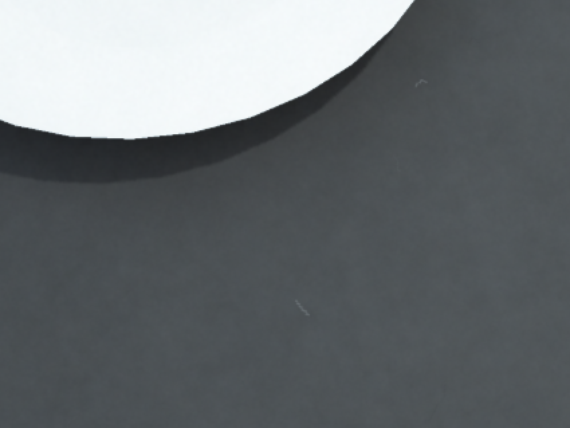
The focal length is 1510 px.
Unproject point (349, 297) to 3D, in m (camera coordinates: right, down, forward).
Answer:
(0.025, 0.032, 0.580)

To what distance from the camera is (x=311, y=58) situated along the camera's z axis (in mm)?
611

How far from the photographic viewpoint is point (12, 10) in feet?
2.126

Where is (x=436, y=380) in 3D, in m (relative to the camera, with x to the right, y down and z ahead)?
(0.056, 0.062, 0.562)

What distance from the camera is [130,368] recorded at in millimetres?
571

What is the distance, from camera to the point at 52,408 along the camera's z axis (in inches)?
22.25

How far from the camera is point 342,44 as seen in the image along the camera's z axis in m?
0.611

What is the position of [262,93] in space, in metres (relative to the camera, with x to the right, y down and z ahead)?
(-0.009, -0.048, 0.602)

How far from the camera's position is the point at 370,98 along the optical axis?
0.623m

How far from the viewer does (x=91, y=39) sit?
639mm

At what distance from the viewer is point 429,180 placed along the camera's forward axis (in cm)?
60.3

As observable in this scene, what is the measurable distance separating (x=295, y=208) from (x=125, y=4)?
12.2cm

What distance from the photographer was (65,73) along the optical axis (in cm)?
62.4
